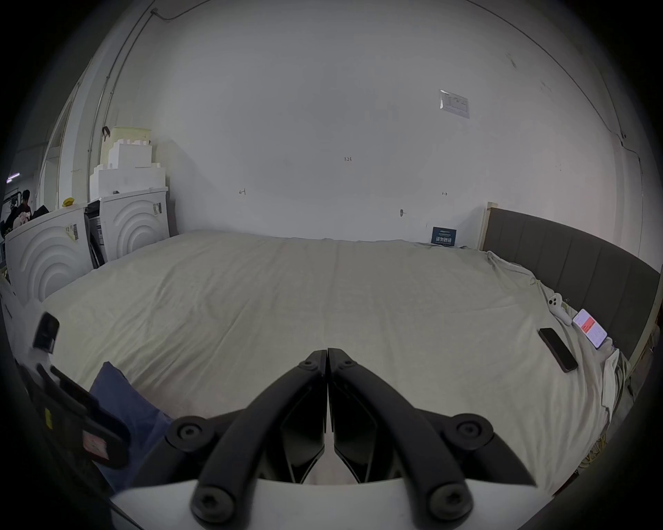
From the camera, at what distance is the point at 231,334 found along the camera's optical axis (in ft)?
1.06

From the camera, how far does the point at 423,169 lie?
0.99 meters

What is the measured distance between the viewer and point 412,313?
0.42 meters

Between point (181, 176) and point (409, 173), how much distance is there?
1546 millimetres

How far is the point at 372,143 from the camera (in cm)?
96.0

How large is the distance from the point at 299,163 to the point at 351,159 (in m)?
0.30

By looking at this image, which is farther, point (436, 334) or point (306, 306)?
point (306, 306)

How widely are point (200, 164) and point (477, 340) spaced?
163.5 cm

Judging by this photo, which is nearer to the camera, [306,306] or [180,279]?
[306,306]

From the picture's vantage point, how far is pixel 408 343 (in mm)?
332

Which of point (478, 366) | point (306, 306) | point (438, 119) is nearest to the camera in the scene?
point (478, 366)

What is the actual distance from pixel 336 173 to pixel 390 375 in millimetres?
1036

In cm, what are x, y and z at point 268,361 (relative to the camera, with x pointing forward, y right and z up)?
(28.1, -10.1, -15.3)

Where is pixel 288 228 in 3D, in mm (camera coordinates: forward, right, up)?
(1159, -265, 222)

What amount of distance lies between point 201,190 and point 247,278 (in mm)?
1017

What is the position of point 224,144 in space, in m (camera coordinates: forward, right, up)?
(0.982, -0.687, 0.776)

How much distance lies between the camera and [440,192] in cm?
102.8

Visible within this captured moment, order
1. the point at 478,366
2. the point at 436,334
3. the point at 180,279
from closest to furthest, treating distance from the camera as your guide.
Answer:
the point at 478,366 → the point at 436,334 → the point at 180,279

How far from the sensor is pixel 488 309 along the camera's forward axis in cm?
42.0

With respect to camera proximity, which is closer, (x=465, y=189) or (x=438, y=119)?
(x=438, y=119)

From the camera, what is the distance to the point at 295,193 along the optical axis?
108.4 cm

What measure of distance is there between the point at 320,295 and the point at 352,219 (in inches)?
29.24

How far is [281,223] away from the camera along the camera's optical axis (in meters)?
1.15
